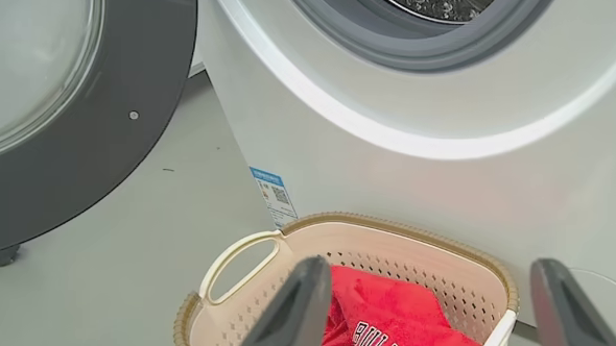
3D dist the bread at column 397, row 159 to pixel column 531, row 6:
not visible
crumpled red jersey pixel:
column 389, row 341
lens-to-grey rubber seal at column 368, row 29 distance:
465 millimeters
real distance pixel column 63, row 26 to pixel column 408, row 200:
323 millimeters
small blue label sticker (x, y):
column 278, row 193
